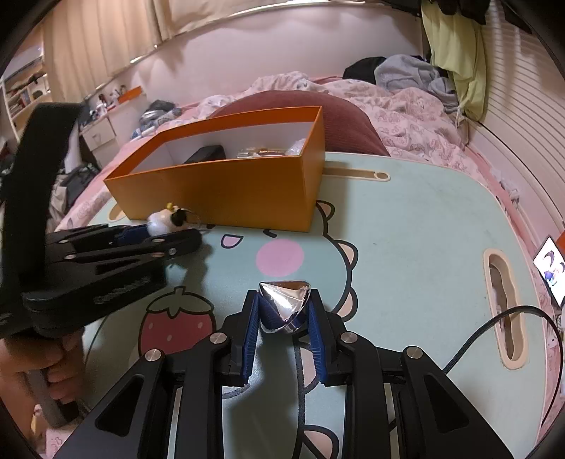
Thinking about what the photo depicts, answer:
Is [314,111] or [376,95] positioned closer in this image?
[314,111]

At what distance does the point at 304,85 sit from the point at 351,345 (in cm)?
90.6

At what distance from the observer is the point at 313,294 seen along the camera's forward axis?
107 mm

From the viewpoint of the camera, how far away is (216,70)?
1016mm

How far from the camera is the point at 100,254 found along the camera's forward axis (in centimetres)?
9.0

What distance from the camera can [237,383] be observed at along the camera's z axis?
61mm

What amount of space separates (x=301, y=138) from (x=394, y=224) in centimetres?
14.3

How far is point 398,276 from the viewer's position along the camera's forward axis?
13.4 cm

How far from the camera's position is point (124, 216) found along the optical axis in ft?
0.819

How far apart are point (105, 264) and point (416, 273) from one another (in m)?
0.192

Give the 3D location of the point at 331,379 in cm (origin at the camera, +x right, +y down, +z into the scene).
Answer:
(1.6, 4.6, 6.1)

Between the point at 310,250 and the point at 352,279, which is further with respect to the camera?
the point at 310,250

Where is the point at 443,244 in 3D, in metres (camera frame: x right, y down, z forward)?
(0.132, 0.003, 0.142)

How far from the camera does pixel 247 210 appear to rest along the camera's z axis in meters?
0.170

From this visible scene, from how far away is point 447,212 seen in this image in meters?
0.164

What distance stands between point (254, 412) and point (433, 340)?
0.112m

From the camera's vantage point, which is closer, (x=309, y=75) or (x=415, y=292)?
(x=415, y=292)
